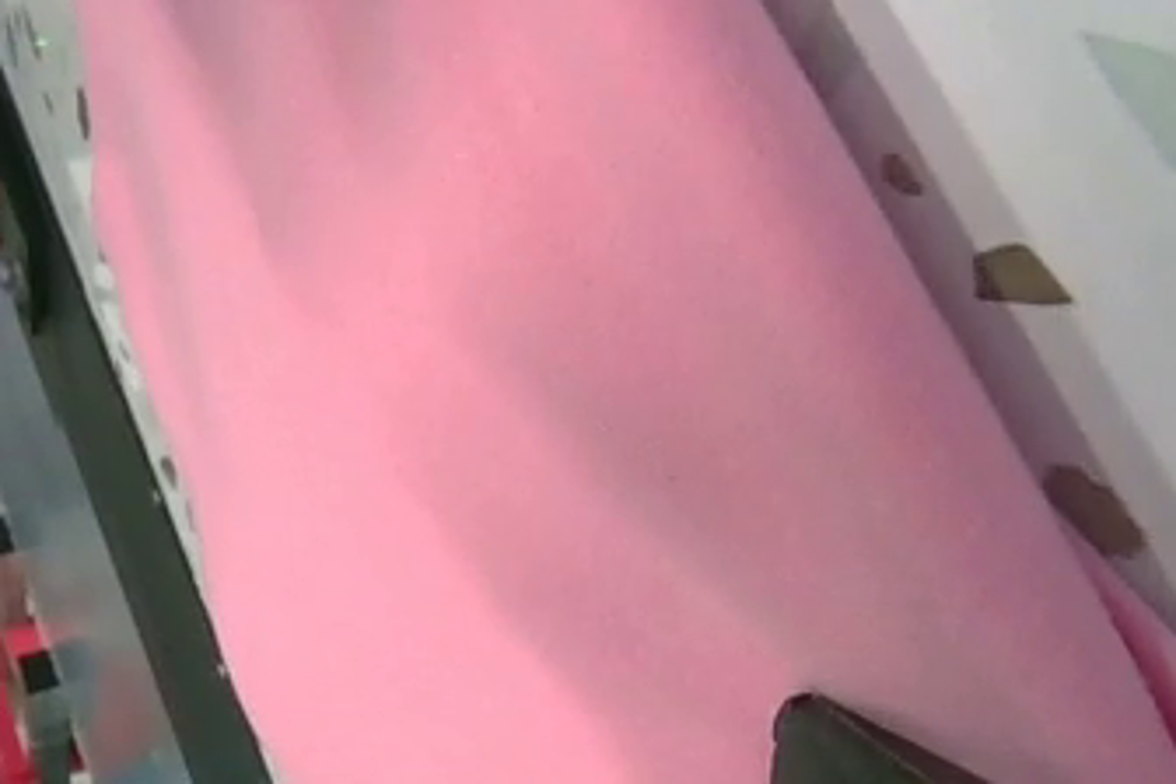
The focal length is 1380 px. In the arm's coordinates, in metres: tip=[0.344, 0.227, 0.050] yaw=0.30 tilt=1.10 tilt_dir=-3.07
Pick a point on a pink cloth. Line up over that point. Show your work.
Pink cloth: pixel (593, 442)
Going straight down, the gripper lands at: (643, 637)
Gap right in the image ≈ -0.011 m
Gap up in the image ≈ 0.021 m
Image right, in the arm's axes = (cos(yaw), sin(yaw)) = (cos(0.30), sin(0.30)) = (0.955, 0.296)
Image up, in the arm's axes = (-sin(yaw), cos(yaw)) = (-0.296, 0.955)
Move = gap right × image right + gap up × image up = -0.011 × (0.955, 0.296) + 0.021 × (-0.296, 0.955) = (-0.017, 0.017) m
Target = tip + move = (0.344, 0.227) + (-0.017, 0.017) = (0.327, 0.244) m
Distance to move = √((-0.017)² + 0.017²) = 0.024 m
Lined up before moving (within 0.02 m)? 0.024 ≥ 0.02, so no
